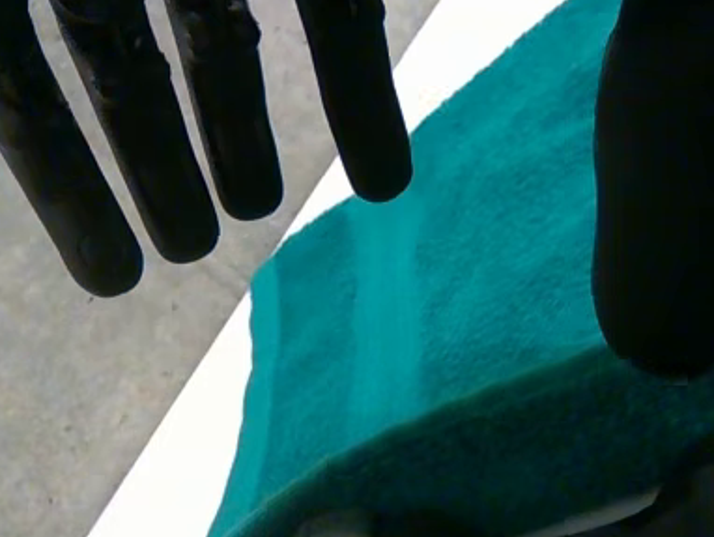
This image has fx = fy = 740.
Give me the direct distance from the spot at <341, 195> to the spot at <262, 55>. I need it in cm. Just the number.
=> 15.3
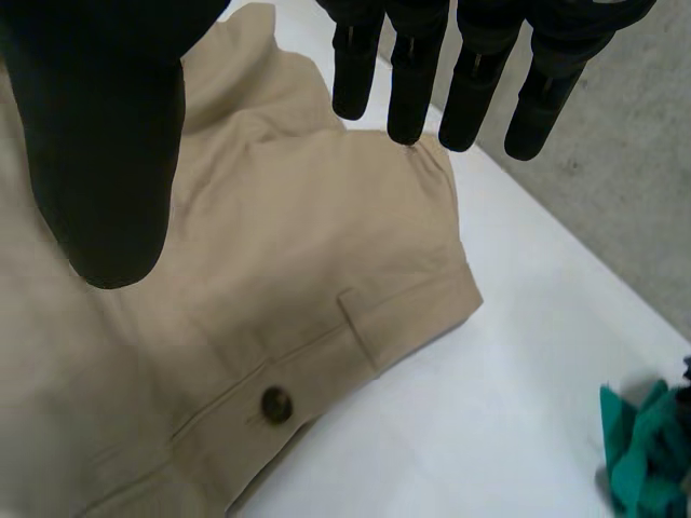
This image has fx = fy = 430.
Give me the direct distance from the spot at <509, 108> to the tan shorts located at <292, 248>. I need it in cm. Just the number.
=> 53.0
